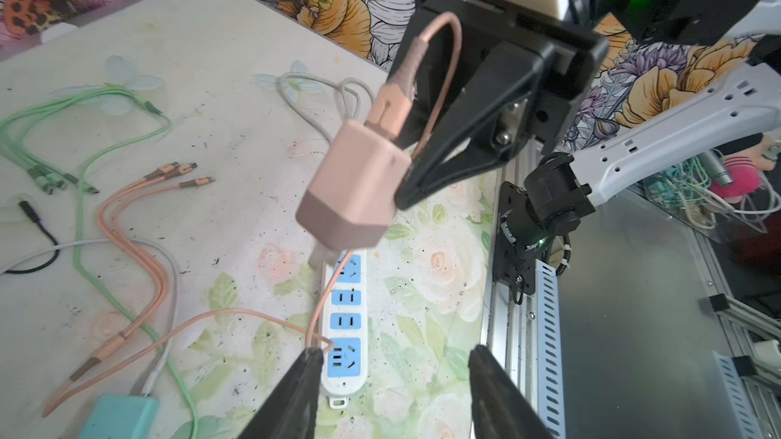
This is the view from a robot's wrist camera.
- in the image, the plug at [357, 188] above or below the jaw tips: above
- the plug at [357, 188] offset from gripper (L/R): left: 0.013 meters
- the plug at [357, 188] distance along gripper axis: 0.039 meters
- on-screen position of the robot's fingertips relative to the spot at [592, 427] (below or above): above
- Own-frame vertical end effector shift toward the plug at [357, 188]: up
